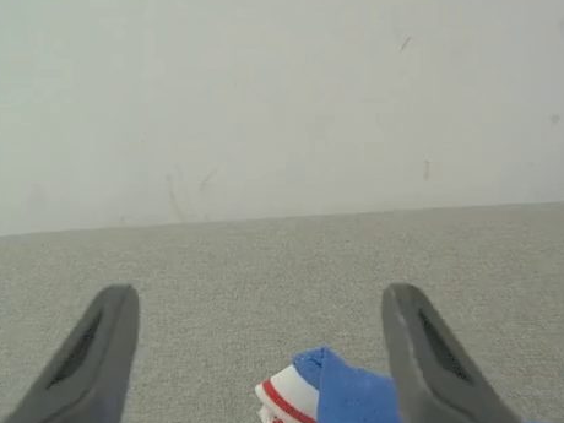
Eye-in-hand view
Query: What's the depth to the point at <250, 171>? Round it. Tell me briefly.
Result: 63 centimeters from the camera.
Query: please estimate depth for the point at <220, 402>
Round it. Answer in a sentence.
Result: Its depth is about 29 centimeters.
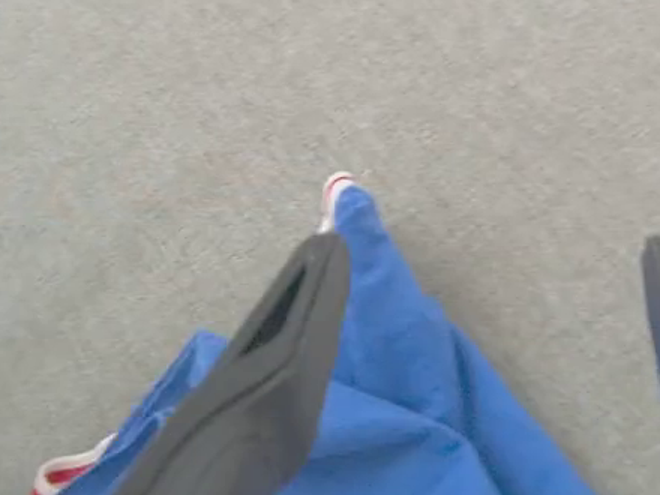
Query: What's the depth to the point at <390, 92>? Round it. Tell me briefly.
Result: 31 centimeters from the camera.
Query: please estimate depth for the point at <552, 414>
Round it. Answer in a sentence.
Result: Its depth is about 23 centimeters.
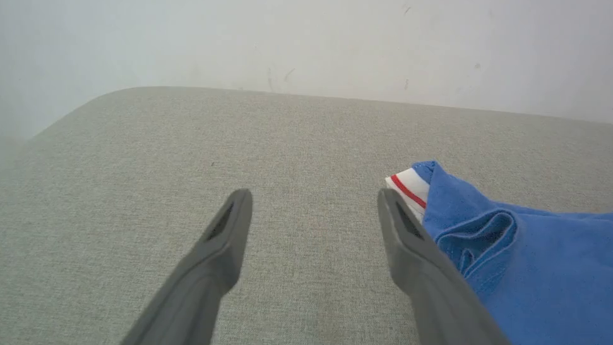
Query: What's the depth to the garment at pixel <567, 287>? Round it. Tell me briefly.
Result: 17 centimeters from the camera.
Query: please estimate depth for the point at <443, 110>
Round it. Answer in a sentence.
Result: Its depth is about 45 centimeters.
